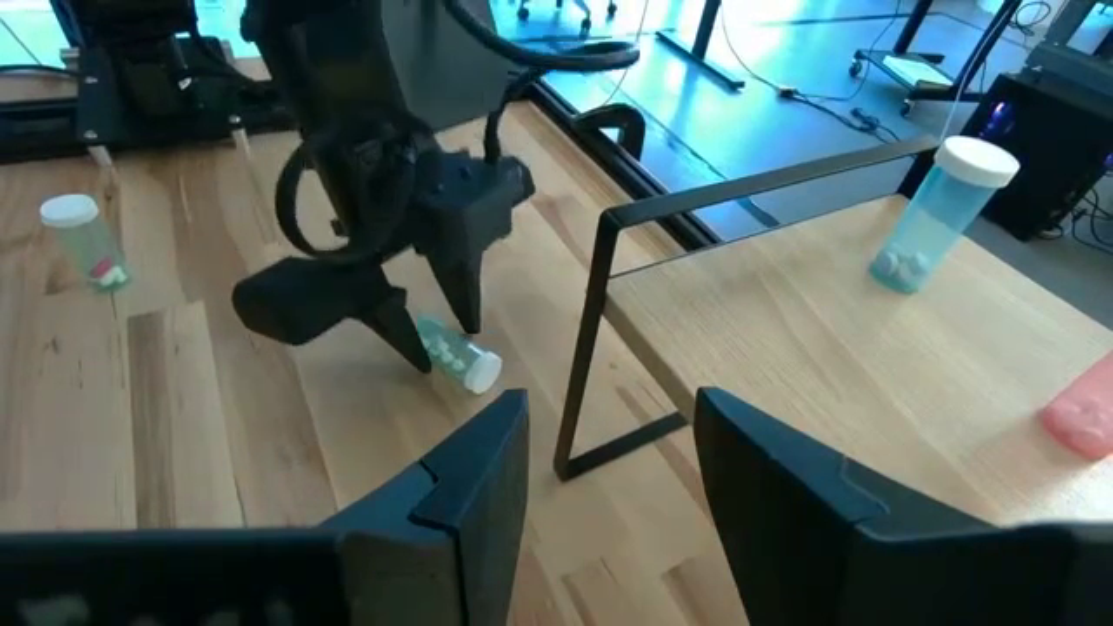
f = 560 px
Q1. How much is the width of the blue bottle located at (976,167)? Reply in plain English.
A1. From the image, the width of the blue bottle located at (976,167) is estimated at 2.5 centimeters.

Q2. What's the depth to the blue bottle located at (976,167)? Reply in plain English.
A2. The camera is separated from the blue bottle located at (976,167) by 20.3 centimeters.

